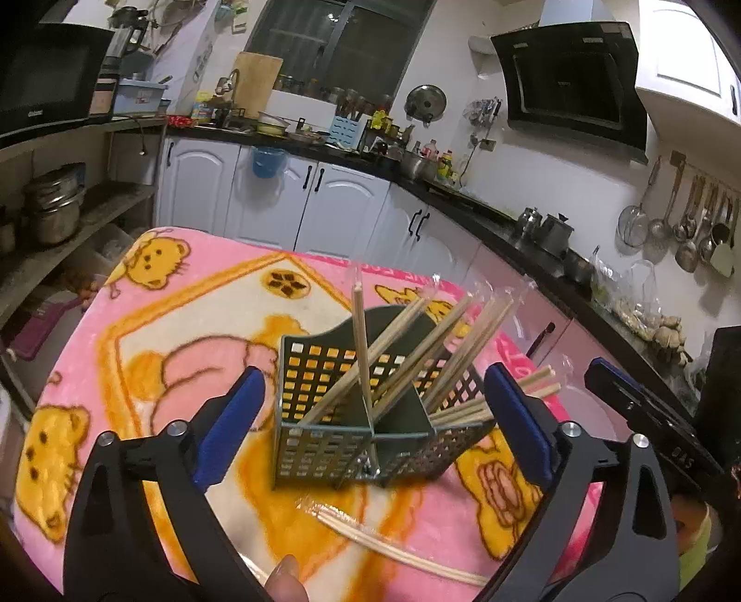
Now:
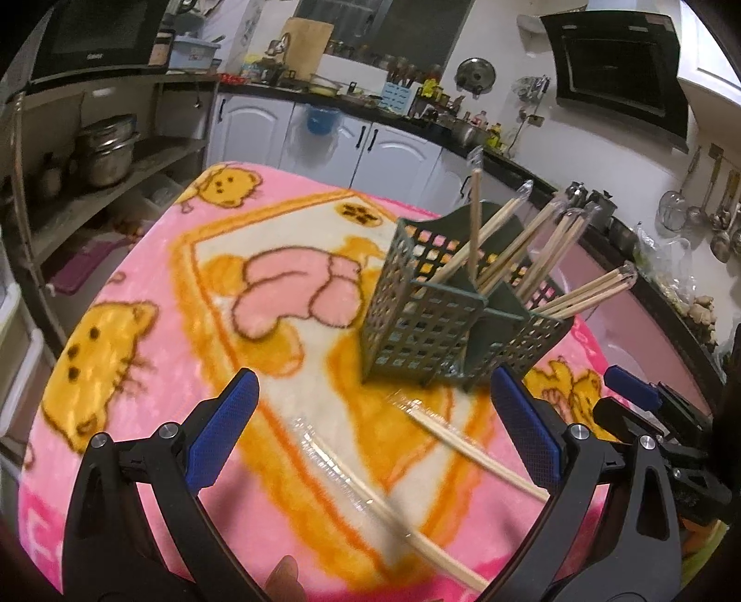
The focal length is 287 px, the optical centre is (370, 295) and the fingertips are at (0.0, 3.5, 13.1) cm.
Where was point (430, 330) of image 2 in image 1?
[322, 454]
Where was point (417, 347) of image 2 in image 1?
[315, 464]
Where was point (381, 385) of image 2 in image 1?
[290, 491]
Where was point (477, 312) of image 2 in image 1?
[368, 439]
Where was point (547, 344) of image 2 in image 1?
[467, 441]
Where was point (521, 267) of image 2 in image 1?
[439, 360]
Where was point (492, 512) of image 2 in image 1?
[410, 599]
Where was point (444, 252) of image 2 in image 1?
[341, 362]
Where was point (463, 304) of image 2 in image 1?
[349, 435]
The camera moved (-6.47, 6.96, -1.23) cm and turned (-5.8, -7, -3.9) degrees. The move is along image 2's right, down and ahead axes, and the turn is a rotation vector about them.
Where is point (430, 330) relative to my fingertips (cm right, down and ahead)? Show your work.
Match in image 1: (322, 454)
Lens distortion: too large to triangulate
Depth by eye ≈ 21.1 cm
Right of the camera ≈ 4.5 cm
Down from the camera ≈ 2.7 cm
Offset = (right, down, depth) - fingertips = (4.5, 2.7, 21.1) - (0.0, 3.5, 13.1) = (4.5, -0.8, 8.0) cm
Would the fingertips close on that exact spot? no
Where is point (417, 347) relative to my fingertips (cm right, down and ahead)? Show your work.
Match in image 1: (315, 464)
Lens distortion: too large to triangulate
Depth by eye ≈ 22.3 cm
Right of the camera ≈ 3.8 cm
Down from the camera ≈ 4.1 cm
Offset = (right, down, depth) - fingertips = (3.8, 4.1, 22.3) - (0.0, 3.5, 13.1) = (3.8, 0.6, 9.2) cm
Would the fingertips close on that exact spot? no
